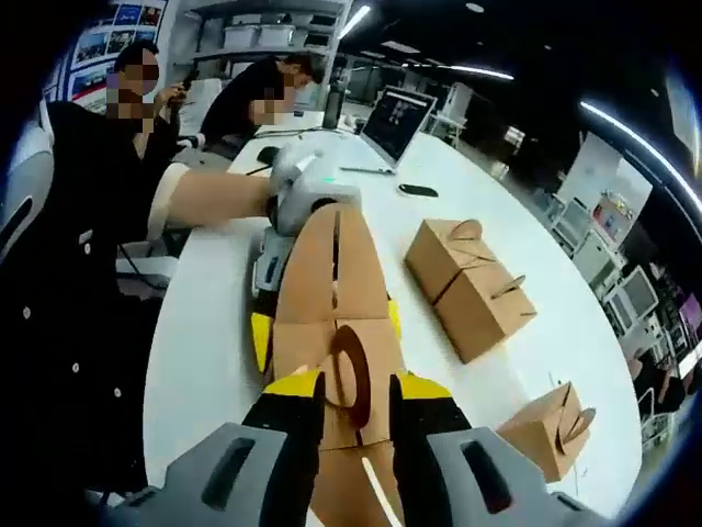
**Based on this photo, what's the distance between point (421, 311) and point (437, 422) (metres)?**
0.248 m

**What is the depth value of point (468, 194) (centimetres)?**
69.0 cm

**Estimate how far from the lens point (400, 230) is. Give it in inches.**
17.1 in

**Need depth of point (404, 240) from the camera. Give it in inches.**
16.2 in

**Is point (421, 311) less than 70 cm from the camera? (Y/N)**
Y

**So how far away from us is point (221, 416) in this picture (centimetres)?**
15.9 cm

